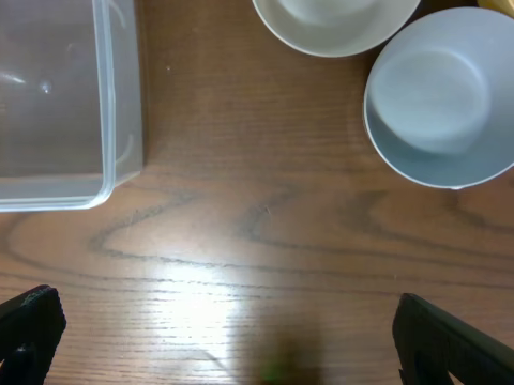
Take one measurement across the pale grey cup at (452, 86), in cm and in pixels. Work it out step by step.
True size ~ 12.0 cm
Edges: (420, 21), (497, 175)
Apparent size = sqrt((497 - 420)**2 + (175 - 21)**2) = 172 px
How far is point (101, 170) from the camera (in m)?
0.307
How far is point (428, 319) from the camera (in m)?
0.076
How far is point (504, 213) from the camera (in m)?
0.284
